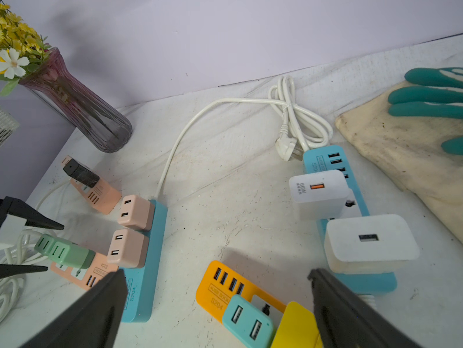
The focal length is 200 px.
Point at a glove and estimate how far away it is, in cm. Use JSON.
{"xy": [441, 92], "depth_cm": 24.0}
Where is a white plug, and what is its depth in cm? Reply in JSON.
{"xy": [320, 191], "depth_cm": 19.0}
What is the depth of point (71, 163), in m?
0.41
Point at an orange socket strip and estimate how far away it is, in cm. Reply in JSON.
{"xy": [223, 284], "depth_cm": 22.9}
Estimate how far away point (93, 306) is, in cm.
7.5
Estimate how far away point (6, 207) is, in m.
0.27
